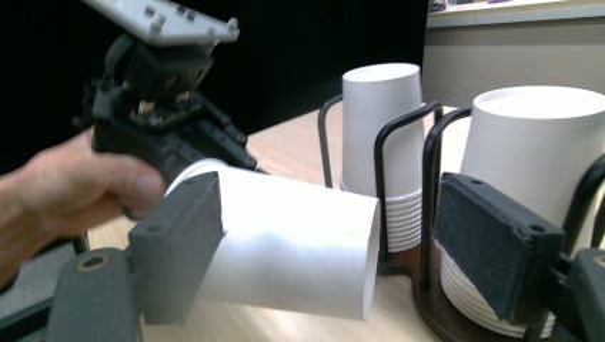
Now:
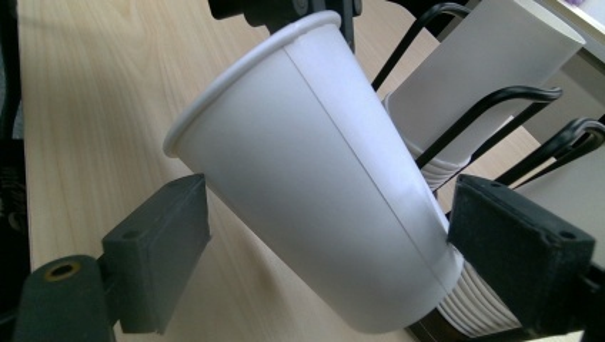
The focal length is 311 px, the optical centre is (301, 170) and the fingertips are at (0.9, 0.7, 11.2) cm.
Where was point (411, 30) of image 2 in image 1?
[320, 125]
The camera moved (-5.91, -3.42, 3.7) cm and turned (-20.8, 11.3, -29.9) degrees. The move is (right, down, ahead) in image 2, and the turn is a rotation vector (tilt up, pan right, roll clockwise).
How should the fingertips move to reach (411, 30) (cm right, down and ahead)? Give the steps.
In image 1: (320, 125)
Lens distortion: small
Without the rotation = (320, 125) rotated by (20.8, -11.3, 29.9) degrees = (313, 4)
Shift in x = 313 − 411 = -98 px
Pixels from centre = 313 − 301 = 12 px
Depth = (focal length × move right − pixels from centre × move ahead) / shift = (311 × (-5.91) − 12 × 3.7) / (-98) = (-1838.01 − 44.4) / (-98) = -1882.41 / (-98) = 19.2 cm
Right of the camera = (x − centre x) × depth / focal length = (411 − 301) × 19.2 / 311 = 6.8 cm
Down from the camera = (y − centre y) × depth / focal length = (30 − 170) × 19.2 / 311 = -8.6 cm
Offset = (right, down, depth) − fingertips = (6.8, -8.6, 19.2) − (0.9, 0.7, 11.2) = (5.9, -9.3, 8.0) cm
Between the fingers? no
